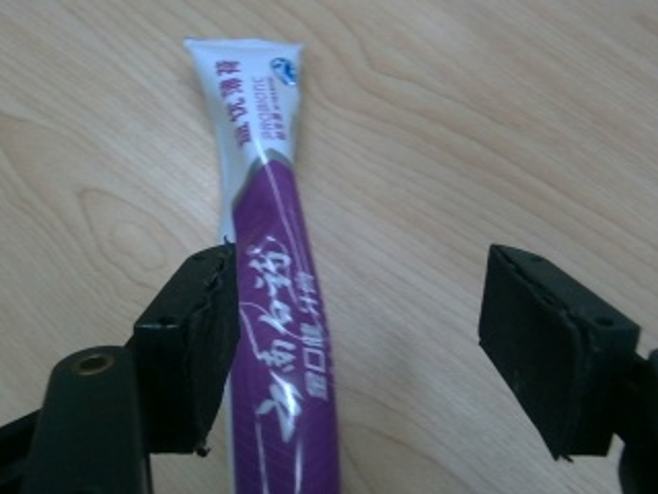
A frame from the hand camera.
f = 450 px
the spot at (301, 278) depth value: 0.135 metres.
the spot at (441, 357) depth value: 0.154 metres.
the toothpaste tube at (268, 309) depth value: 0.135 metres.
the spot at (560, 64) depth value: 0.198 metres.
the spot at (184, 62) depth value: 0.191 metres.
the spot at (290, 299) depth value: 0.134 metres.
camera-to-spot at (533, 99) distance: 0.191 metres.
